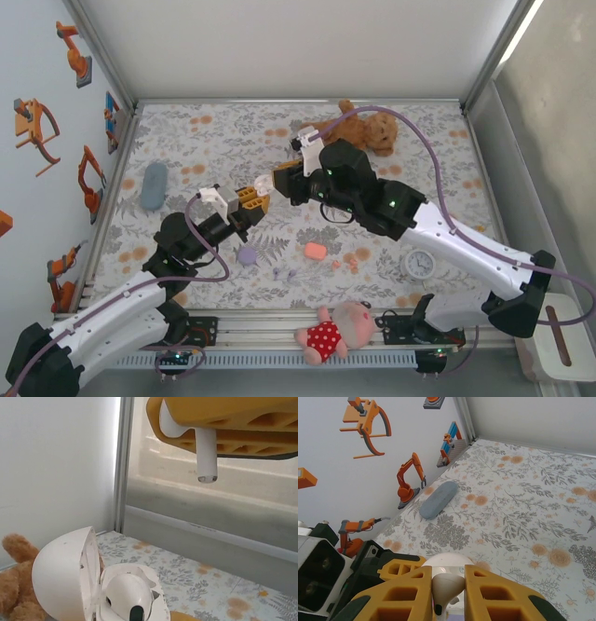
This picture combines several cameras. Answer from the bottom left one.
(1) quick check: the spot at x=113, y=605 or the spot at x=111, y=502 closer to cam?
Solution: the spot at x=113, y=605
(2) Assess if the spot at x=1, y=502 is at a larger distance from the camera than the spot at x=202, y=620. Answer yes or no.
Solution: yes
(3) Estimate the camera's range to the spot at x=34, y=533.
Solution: 30.4 inches
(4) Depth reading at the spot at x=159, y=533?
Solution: 38.5 inches
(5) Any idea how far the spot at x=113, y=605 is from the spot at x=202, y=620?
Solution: 20.5 inches
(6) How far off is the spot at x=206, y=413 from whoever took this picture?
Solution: 3.3 inches
